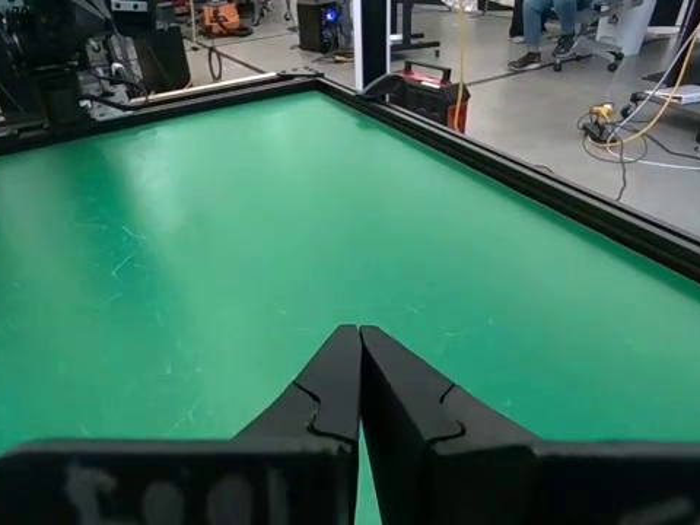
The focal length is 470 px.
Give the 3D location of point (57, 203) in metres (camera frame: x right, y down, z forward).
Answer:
(-0.319, -0.064, 0.490)

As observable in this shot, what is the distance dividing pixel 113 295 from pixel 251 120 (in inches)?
16.60

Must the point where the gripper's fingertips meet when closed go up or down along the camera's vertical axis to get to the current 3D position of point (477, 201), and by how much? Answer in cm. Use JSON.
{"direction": "up", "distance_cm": 7.5}

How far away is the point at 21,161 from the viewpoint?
613mm

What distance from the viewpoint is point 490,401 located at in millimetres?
255

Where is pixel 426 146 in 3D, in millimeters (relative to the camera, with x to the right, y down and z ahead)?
(89, -137, 566)

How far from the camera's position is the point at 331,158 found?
554mm

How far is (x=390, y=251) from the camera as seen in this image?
14.96 inches

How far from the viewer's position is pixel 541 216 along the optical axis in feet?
1.359

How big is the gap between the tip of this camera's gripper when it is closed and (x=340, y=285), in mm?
236

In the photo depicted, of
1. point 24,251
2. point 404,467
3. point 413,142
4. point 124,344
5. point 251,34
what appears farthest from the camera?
point 251,34

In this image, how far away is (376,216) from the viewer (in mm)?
430

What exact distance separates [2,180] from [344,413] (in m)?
0.667

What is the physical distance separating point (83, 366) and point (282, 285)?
142 millimetres

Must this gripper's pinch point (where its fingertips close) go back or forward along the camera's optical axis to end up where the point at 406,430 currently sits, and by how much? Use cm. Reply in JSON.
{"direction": "back", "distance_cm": 4.1}

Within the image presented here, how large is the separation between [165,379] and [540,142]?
2.919m

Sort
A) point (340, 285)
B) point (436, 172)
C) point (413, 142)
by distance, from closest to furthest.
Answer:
point (340, 285) < point (436, 172) < point (413, 142)

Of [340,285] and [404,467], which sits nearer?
[404,467]

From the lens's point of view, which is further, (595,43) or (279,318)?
(595,43)

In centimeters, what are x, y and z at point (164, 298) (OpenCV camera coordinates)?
(-13.8, 2.6, 34.1)

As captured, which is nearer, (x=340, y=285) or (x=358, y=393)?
(x=358, y=393)

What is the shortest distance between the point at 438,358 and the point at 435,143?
13.44 inches

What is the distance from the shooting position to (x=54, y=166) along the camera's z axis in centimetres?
58.4

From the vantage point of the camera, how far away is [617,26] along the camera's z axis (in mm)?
4520

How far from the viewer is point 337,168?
1.731ft

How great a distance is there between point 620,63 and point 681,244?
15.672 feet

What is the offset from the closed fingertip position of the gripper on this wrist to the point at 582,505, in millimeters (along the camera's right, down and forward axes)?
(14, -1, -74)
